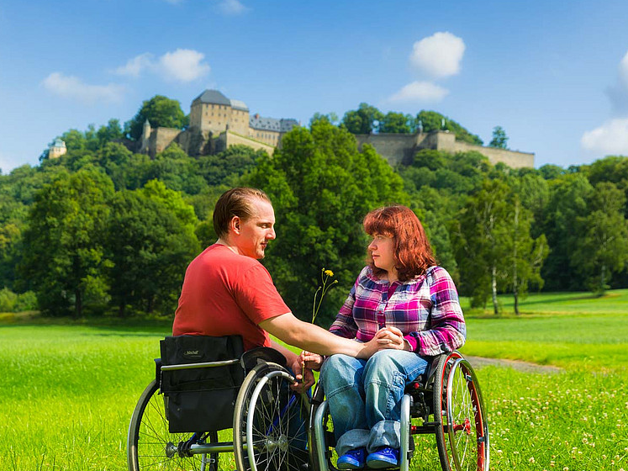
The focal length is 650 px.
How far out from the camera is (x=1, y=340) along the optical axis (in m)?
24.8

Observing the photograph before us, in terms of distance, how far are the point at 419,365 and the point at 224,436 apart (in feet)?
10.4

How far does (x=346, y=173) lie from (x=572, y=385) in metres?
22.3

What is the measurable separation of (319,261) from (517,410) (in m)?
22.1

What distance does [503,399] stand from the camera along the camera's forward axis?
24.2 feet

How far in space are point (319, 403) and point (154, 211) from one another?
3911cm

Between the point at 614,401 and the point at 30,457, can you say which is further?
the point at 614,401

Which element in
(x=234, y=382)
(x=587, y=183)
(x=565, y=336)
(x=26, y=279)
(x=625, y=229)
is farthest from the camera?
(x=587, y=183)

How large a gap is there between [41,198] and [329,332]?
43080 mm

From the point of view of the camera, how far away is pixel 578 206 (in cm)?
6451

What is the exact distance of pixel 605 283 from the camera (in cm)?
5976

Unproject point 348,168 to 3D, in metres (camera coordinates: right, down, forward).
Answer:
(1.63, -3.19, 31.23)

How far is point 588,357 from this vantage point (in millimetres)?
14316

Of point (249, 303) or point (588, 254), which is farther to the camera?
point (588, 254)

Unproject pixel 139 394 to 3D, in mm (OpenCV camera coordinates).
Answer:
(-2718, 2475, 10016)

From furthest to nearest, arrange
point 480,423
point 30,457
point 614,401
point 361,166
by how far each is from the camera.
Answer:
point 361,166
point 614,401
point 30,457
point 480,423

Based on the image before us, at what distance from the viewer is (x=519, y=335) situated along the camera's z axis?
84.6ft

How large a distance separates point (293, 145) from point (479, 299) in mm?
17032

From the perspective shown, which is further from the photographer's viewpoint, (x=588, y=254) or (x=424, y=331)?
(x=588, y=254)

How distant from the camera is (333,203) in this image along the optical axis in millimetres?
28841

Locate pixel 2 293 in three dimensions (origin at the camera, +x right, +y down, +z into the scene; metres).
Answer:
(-30.19, 5.57, 61.39)

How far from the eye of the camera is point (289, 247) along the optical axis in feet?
94.3

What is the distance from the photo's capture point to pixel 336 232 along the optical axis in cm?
2876
